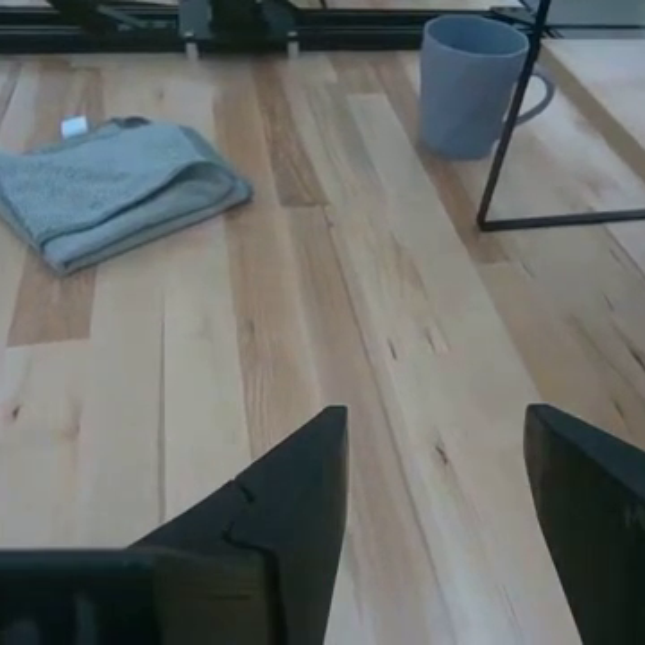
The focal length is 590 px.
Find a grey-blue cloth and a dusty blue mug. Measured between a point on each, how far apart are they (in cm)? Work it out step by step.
Grey-blue cloth: pixel (135, 180), depth ≈ 43.6 cm
Dusty blue mug: pixel (457, 68), depth ≈ 46.7 cm
Gap in the image plane ≈ 26.4 cm
Depth gap = 46.7 − 43.6 = 3.1 cm
Distance = √(gap in the image plane² + depth gap²) = √(26.4² + 3.1²) = 26.6 cm
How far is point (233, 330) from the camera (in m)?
0.370
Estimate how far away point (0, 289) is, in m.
0.373
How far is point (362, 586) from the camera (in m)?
0.272
